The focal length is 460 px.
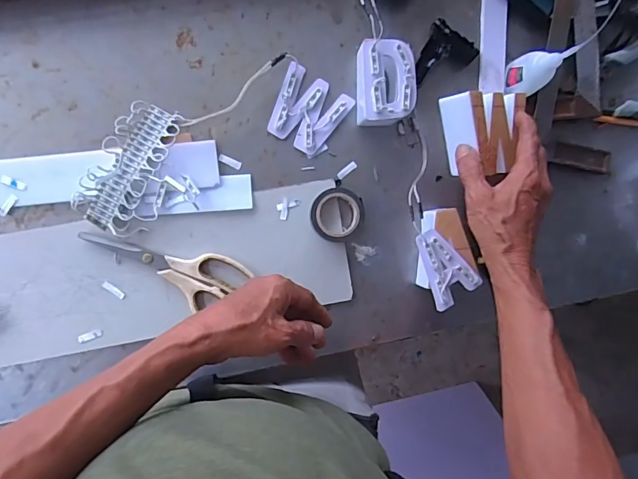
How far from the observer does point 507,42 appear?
53.5cm

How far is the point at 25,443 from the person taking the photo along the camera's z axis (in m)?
0.292

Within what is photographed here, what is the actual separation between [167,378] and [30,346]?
240mm

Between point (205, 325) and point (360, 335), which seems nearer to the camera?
point (205, 325)

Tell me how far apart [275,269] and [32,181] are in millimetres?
272

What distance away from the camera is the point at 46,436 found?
0.979 ft

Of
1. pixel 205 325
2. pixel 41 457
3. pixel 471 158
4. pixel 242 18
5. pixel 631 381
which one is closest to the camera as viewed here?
pixel 41 457

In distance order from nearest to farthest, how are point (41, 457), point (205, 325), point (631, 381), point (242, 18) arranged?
point (41, 457), point (205, 325), point (242, 18), point (631, 381)

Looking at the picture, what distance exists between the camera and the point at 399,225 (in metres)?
0.537

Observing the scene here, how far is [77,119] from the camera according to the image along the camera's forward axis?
0.494 metres

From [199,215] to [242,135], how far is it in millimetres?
100

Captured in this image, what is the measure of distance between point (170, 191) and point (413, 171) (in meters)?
0.274

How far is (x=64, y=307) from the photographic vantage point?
491 millimetres

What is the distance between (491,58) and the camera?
53.1 cm

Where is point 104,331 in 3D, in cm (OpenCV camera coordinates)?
(-23.4, 10.0, 49.8)

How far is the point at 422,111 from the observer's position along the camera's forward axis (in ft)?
1.797

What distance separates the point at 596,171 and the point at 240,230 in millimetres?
432

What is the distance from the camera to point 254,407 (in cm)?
35.2

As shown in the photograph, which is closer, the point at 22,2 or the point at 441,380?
the point at 22,2

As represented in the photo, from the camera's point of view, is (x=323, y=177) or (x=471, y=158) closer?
(x=471, y=158)

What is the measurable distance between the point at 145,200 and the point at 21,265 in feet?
0.495

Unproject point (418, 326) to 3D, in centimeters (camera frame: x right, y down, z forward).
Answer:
(12.0, 10.4, 55.0)

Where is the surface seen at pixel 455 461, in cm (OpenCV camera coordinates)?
(31.8, 51.5, 106.3)
